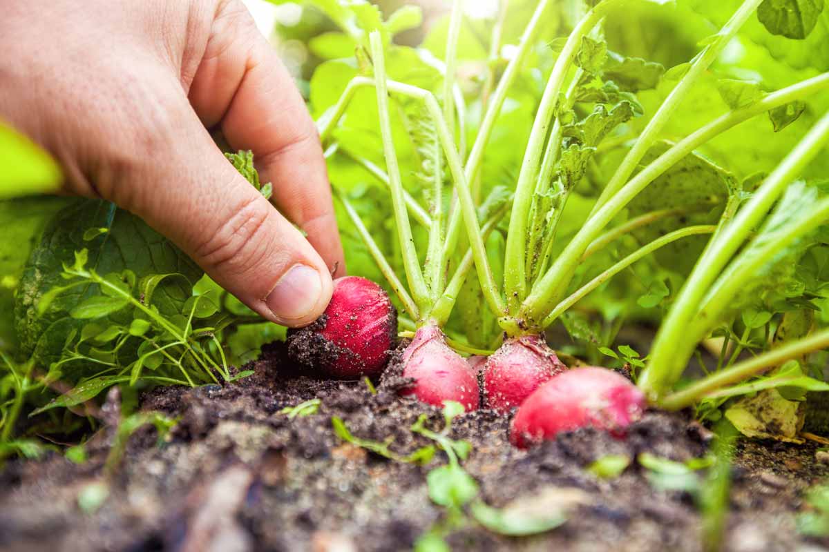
Q1. What's the front-to-back distance from the red radish seen at [577, 405] to the green leaf seen at [102, 260], relative to the camera?
A) 84 millimeters
B) 48 millimeters
A1. B

Q2. What's the front-to-back distance from point [137, 117] to point [638, 31], relative to the camera?
A) 53 millimeters
B) 90 millimeters
C) 151 millimeters
A2. B

Q3. What's the front-to-back distance from point [641, 461] to point [372, 300], relative to the camera?
A) 79 millimeters
B) 44 millimeters
A3. A

Q4. what is distance between the green leaf seen at [102, 260] and the red radish seen at [577, 405]
A) 283 millimeters
B) 142 millimeters
C) 563 millimeters
A4. B

Q5. How much distance lies between point [372, 300] and point [638, 31], point to point?
A) 86 millimeters
B) 148 millimeters
C) 255 millimeters
A5. B

